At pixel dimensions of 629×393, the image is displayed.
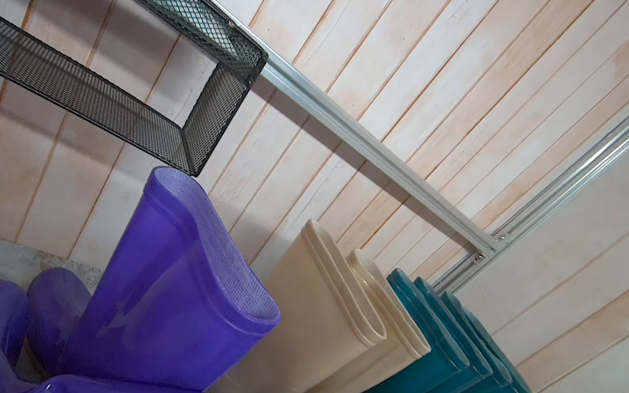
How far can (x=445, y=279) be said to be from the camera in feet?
2.935

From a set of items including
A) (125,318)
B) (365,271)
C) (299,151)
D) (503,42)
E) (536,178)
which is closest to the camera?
(125,318)

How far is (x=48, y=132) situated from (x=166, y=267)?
0.933ft

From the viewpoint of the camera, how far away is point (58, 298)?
35.6cm

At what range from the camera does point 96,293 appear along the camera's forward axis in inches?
11.43

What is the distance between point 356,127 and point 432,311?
0.281 meters

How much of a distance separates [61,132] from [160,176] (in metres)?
0.242

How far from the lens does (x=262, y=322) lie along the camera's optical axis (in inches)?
9.09

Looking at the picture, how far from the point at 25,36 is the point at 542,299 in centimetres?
92.7

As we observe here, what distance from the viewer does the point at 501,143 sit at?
736mm

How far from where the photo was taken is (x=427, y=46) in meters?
0.580

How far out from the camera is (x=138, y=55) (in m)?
0.422

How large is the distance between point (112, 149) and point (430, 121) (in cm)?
49.0

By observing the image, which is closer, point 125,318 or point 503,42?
point 125,318

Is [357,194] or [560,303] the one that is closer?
[357,194]

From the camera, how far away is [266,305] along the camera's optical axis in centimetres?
24.8

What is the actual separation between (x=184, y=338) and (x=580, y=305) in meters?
0.784

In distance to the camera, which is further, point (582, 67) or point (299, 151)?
point (582, 67)

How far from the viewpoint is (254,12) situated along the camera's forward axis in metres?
0.460

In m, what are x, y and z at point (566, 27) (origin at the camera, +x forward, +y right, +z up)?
(0.655, 0.376, 0.234)

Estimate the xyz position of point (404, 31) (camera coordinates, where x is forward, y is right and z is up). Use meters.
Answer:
(0.552, 0.116, 0.205)

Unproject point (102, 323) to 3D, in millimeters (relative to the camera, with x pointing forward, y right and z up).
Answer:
(282, -183, -102)

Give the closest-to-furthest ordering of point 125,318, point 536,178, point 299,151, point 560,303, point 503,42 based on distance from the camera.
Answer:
1. point 125,318
2. point 299,151
3. point 503,42
4. point 560,303
5. point 536,178
